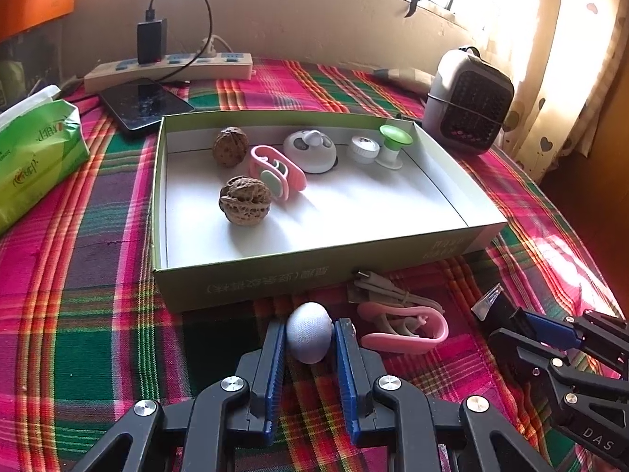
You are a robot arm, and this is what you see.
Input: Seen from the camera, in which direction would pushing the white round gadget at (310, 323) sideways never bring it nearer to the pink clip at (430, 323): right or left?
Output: left
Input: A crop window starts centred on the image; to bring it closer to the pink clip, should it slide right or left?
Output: right
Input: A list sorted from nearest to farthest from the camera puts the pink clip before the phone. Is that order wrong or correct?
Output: correct
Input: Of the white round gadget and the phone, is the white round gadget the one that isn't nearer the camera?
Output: no
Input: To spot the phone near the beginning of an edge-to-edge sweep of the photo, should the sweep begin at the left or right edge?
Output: left
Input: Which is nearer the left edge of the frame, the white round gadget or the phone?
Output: the phone
